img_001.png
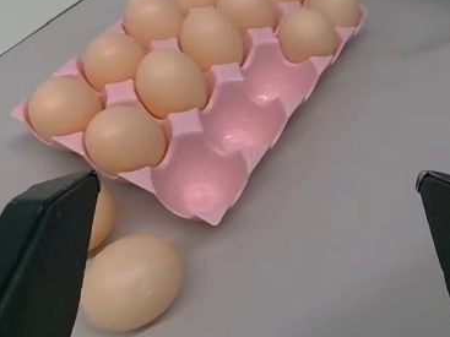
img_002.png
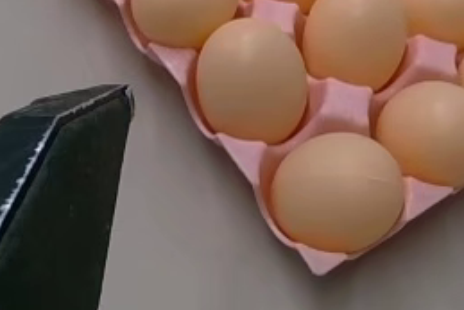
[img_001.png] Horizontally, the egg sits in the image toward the left.
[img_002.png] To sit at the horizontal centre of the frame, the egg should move left.
